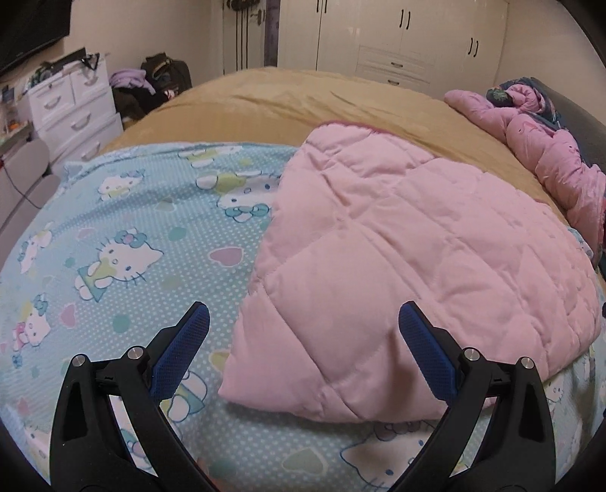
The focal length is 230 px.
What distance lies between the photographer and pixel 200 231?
24.8 cm

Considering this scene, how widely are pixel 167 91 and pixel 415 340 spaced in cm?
183.1

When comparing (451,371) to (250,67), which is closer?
(451,371)

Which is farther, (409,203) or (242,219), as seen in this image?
(242,219)

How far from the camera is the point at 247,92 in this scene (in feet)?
2.14

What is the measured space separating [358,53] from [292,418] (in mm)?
2524

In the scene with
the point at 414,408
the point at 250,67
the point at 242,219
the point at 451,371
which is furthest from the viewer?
the point at 250,67

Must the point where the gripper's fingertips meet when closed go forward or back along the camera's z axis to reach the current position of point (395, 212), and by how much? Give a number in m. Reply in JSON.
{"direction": "forward", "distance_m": 0.044}

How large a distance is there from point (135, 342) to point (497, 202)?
1.253 ft

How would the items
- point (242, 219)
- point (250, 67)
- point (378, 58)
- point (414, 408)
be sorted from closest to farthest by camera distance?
point (414, 408)
point (242, 219)
point (378, 58)
point (250, 67)

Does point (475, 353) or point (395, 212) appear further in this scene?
point (395, 212)

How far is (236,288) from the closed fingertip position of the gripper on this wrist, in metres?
0.10

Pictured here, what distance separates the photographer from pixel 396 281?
0.14 metres

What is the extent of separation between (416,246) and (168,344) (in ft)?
0.53

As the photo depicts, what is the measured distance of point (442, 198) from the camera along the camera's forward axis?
181mm

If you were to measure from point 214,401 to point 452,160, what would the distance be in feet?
2.02

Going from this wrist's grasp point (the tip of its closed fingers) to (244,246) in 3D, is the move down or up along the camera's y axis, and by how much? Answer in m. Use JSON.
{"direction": "up", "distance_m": 0.030}

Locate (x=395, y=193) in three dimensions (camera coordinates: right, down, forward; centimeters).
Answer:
(8.1, -4.2, 19.0)

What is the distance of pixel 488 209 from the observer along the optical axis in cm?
17.5

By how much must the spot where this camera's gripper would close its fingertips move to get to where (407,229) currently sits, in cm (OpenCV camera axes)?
(7.8, -4.4, 3.3)

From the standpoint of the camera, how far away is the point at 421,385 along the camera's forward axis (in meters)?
0.10

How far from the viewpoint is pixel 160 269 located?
21.0cm

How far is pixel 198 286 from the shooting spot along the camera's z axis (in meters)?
0.20

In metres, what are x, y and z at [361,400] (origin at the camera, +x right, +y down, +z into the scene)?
(0.032, 0.088, 0.105)

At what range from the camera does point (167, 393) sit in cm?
6.1

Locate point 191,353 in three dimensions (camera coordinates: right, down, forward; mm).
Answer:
(-50, 50, 87)

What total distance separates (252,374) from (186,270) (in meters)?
0.14
